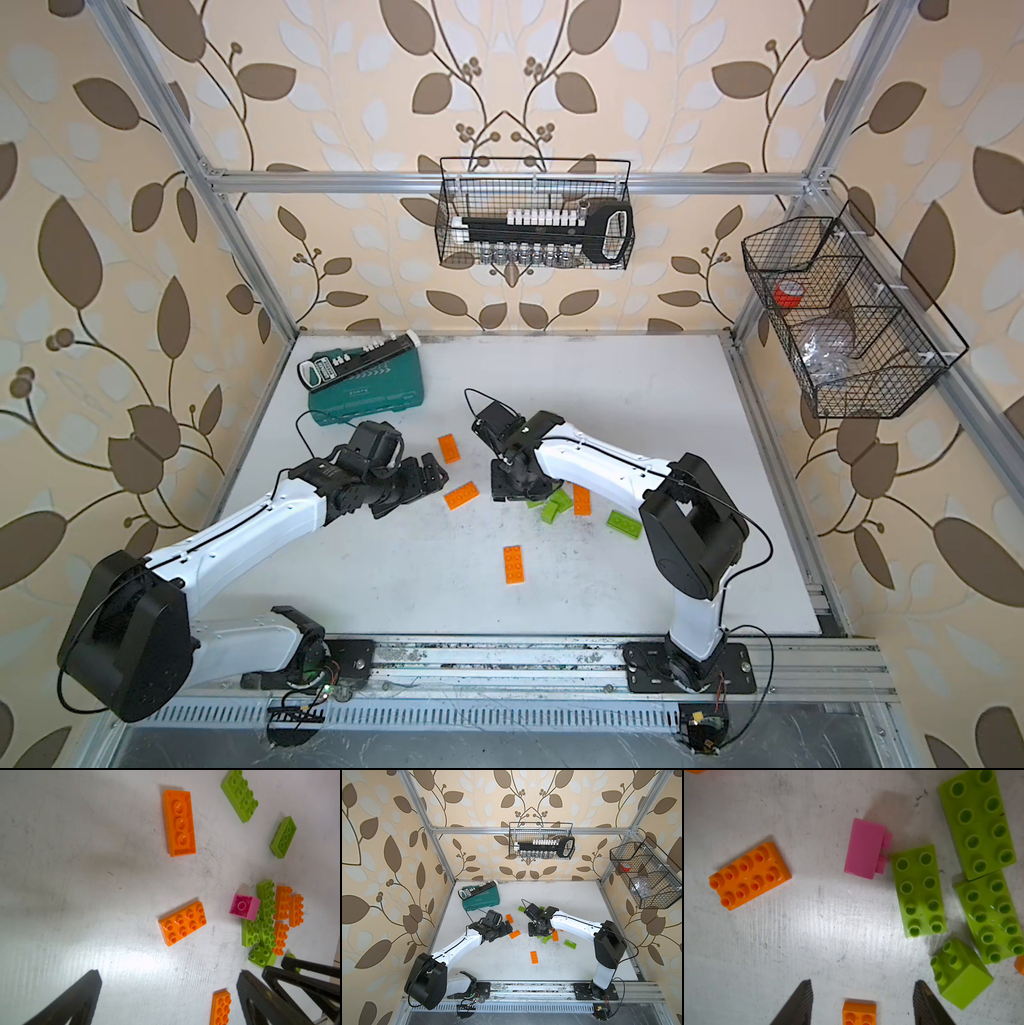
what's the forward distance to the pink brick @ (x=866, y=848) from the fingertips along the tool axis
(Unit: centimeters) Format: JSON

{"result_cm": 5.2}

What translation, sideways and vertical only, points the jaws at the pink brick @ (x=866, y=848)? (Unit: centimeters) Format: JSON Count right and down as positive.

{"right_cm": 0.1, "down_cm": -5.6}

